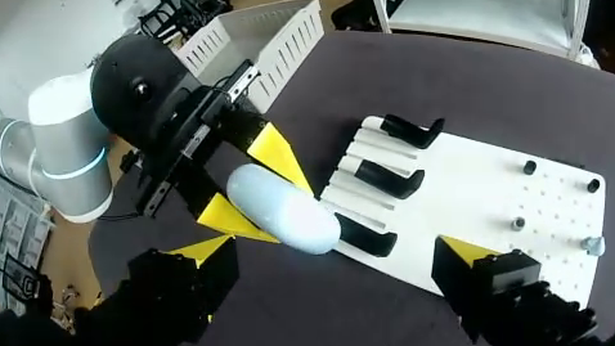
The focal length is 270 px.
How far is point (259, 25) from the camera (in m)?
0.564
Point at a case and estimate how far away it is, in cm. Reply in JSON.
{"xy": [283, 210], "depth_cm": 10.3}
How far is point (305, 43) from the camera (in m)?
0.456
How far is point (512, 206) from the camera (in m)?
0.215
